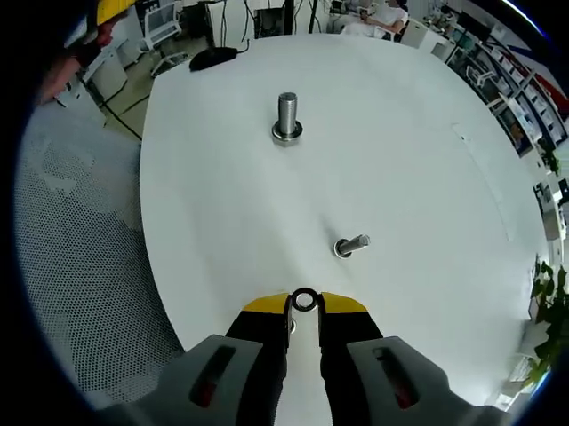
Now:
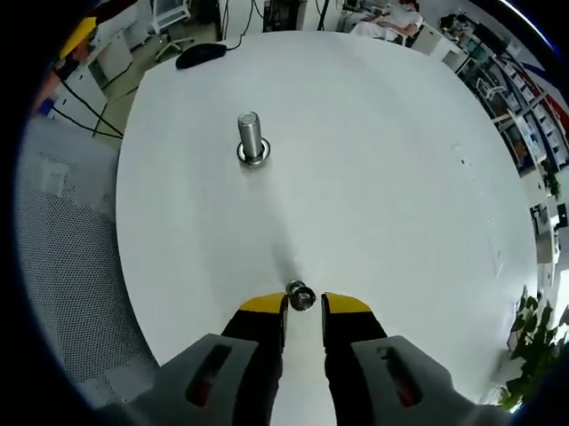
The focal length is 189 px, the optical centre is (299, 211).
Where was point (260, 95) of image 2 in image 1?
[279, 88]
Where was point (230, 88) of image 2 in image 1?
[250, 84]
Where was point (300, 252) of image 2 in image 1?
[342, 214]
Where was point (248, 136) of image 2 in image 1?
[286, 113]
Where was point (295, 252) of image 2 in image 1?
[338, 215]
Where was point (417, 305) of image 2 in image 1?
[448, 261]
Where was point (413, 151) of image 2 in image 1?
[419, 128]
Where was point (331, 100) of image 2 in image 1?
[342, 90]
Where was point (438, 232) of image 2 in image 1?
[453, 194]
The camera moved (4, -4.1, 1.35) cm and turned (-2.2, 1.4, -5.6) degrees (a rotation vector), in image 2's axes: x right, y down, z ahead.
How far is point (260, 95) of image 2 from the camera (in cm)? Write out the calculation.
Match in image 1: (279, 88)
Lens distortion: too large to triangulate
Depth ~ 23.7 cm
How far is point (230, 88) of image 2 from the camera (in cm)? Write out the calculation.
Match in image 1: (250, 84)
Lens distortion: too large to triangulate
Depth ~ 23.7 cm
